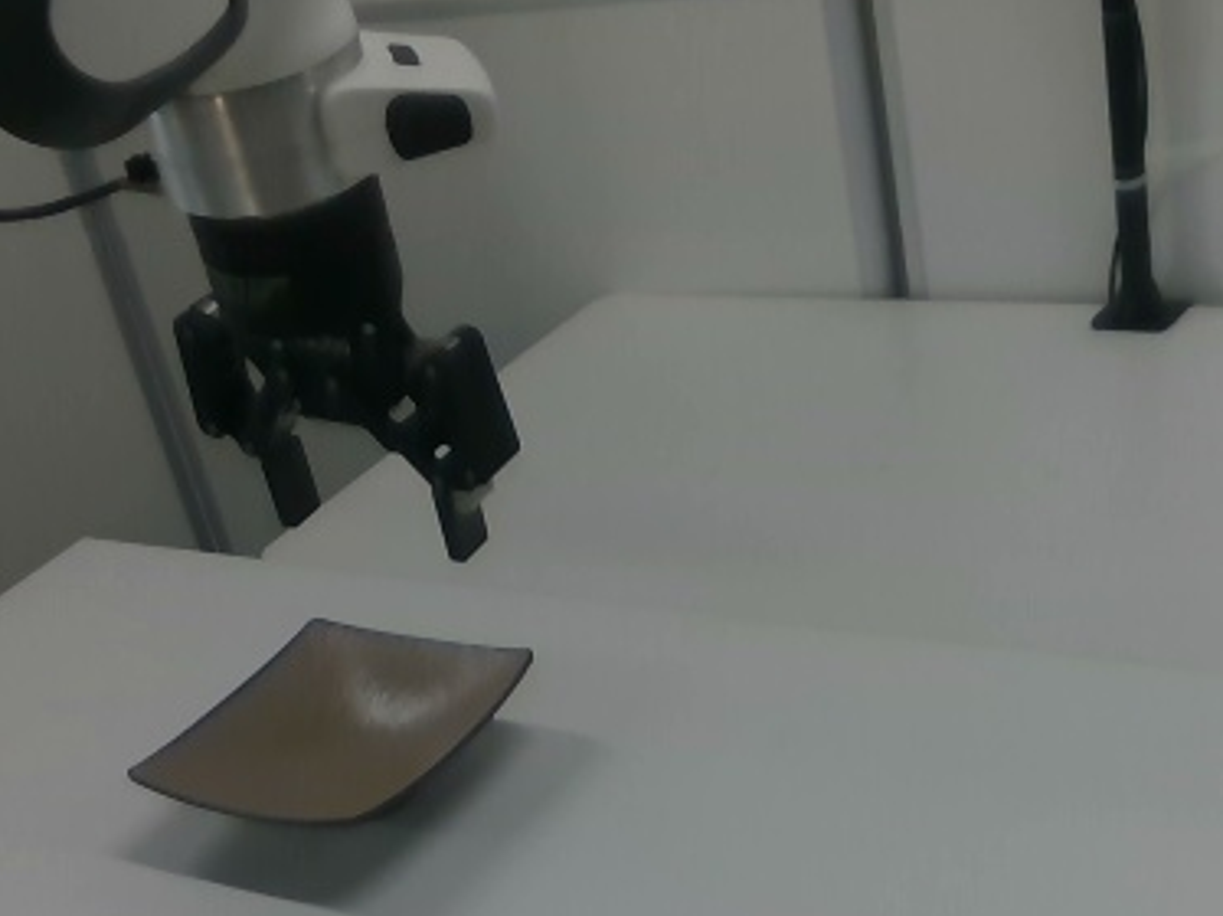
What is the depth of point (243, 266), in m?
0.758
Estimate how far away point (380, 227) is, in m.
0.777
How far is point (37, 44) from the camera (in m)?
0.614
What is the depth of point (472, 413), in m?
0.795
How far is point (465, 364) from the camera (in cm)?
78.9
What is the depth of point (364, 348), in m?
0.793
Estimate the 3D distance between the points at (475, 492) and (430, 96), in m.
0.167
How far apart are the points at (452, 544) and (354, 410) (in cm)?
7.1
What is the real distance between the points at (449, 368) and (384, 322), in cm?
3.4
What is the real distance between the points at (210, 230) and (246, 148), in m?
0.053
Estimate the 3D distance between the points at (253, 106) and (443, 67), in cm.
7.9
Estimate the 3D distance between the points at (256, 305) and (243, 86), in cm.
8.9
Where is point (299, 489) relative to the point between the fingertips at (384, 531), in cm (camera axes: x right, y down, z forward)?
-4.0, -2.0, 0.9
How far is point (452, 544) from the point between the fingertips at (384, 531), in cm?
4.9
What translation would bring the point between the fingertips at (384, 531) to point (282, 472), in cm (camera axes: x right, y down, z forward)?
-4.4, -2.6, -0.2
